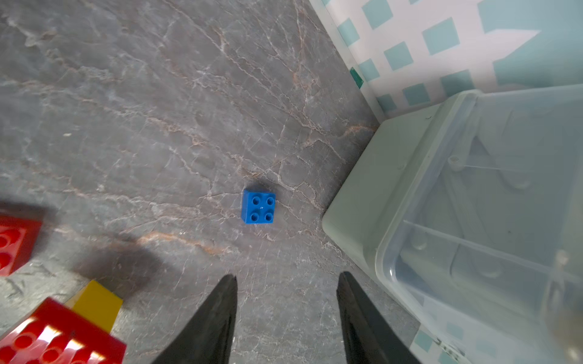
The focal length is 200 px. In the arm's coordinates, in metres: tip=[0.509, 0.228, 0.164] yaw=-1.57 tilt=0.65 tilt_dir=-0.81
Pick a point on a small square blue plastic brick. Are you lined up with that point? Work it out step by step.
Small square blue plastic brick: pixel (258, 201)
Where the gripper would land if lowered straight down: (224, 221)
Error right in the picture ≈ 0.031 m
Error up in the picture ≈ 0.021 m
Picture right, in the arm's axes = (cos(yaw), sin(yaw)) = (cos(-1.57), sin(-1.57)) = (0.001, -1.000)
Picture up, in the arm's axes = (-sin(yaw), cos(yaw)) = (1.000, 0.001)
Move = error right × picture right + error up × picture up = 0.031 × (0.001, -1.000) + 0.021 × (1.000, 0.001) = (0.021, -0.031) m
New position = tip + move = (0.509, 0.228) + (0.021, -0.031) = (0.530, 0.197) m
Length of the move = √(0.021² + (-0.031)²) = 0.037 m
Lined up (within 0.02 m)? 0.037 ≥ 0.02, so no
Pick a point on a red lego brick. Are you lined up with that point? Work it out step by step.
Red lego brick: pixel (55, 336)
Where the gripper would land if lowered straight down: (224, 221)
Error right in the picture ≈ -0.111 m
Error up in the picture ≈ -0.044 m
Picture right, in the arm's axes = (cos(yaw), sin(yaw)) = (cos(-1.57), sin(-1.57)) = (0.001, -1.000)
Picture up, in the arm's axes = (-sin(yaw), cos(yaw)) = (1.000, 0.001)
Move = error right × picture right + error up × picture up = -0.111 × (0.001, -1.000) + (-0.044) × (1.000, 0.001) = (-0.044, 0.111) m
New position = tip + move = (0.509, 0.228) + (-0.044, 0.111) = (0.465, 0.339) m
Length of the move = √((-0.044)² + 0.111²) = 0.119 m
Lined up (within 0.02 m)? 0.119 ≥ 0.02, so no
